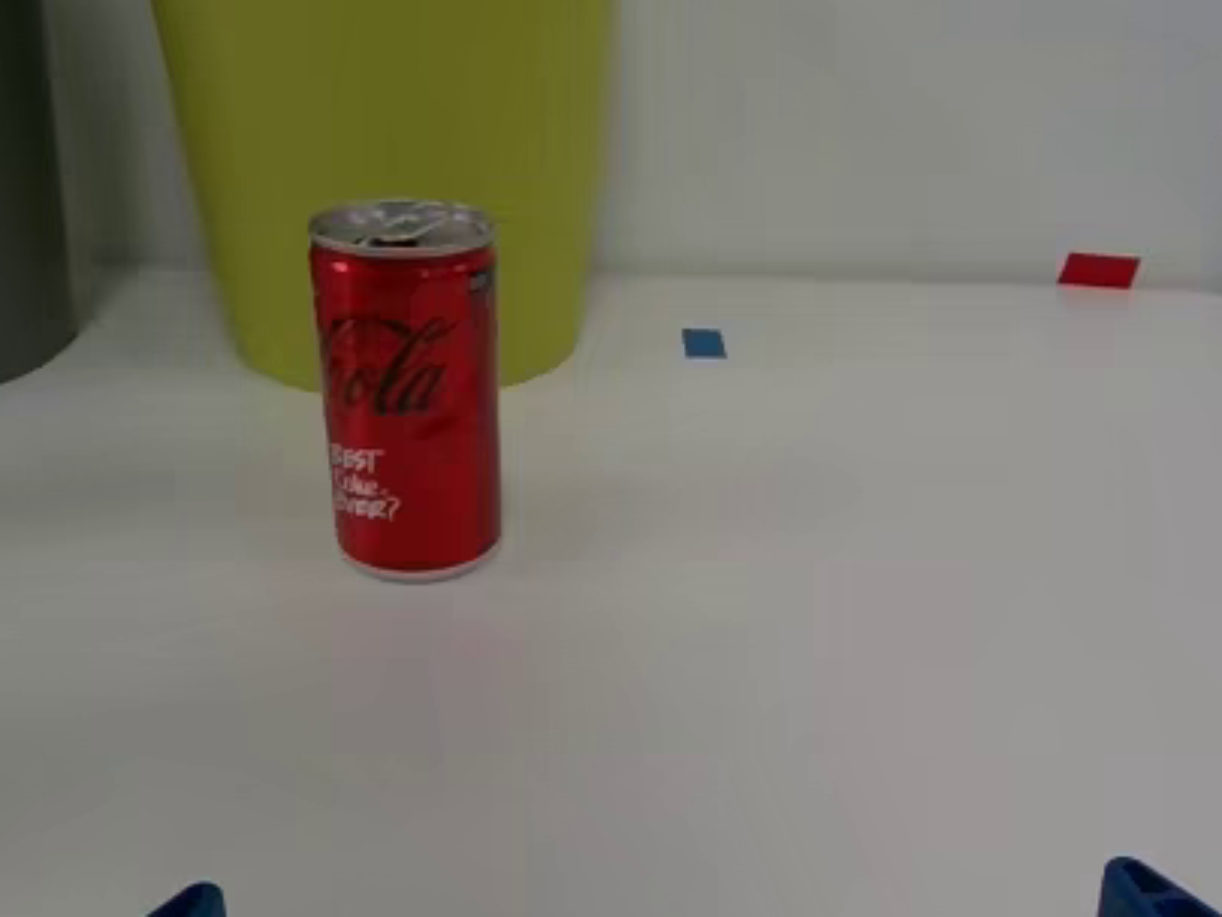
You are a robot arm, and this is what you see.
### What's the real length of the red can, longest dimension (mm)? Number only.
110

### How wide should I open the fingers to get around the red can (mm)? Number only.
51

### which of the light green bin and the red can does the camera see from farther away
light green bin

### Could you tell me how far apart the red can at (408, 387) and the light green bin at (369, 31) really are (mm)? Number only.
159

